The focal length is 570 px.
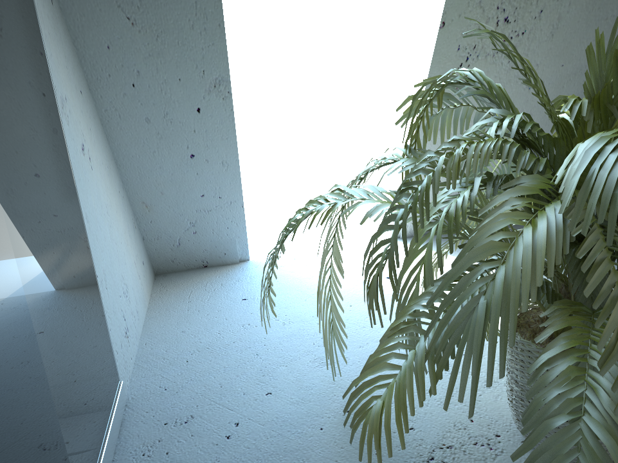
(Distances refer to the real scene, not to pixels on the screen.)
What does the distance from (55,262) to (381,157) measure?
0.71 metres

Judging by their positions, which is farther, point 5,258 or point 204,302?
point 204,302

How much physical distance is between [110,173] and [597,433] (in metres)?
1.59

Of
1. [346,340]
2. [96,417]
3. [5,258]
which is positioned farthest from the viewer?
[346,340]

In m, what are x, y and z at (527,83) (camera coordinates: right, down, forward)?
(0.39, -0.26, 1.01)

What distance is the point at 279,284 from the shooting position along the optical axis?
2274 millimetres

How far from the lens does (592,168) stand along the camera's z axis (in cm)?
72

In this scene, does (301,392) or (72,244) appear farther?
(301,392)

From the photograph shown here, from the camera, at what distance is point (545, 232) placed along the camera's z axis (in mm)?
800

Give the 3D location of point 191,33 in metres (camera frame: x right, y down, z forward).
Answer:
(-0.34, -0.57, 1.63)

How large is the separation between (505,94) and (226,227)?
4.74 feet

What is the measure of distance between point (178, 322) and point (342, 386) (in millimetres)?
748

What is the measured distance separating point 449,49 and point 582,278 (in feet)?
3.76

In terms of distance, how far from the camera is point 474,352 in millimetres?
782

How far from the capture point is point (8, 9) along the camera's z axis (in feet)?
3.55

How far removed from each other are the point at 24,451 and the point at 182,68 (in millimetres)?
1190

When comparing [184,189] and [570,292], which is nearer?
[570,292]

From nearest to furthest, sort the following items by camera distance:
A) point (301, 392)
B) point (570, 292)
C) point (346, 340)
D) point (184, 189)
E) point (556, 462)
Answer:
point (556, 462)
point (570, 292)
point (301, 392)
point (346, 340)
point (184, 189)

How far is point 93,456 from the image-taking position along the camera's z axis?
120 centimetres

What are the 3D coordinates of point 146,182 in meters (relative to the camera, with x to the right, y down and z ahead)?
(-0.58, -0.18, 2.06)

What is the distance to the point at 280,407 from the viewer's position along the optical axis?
1.46 meters

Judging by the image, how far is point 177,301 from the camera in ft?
7.25

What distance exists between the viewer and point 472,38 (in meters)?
1.84
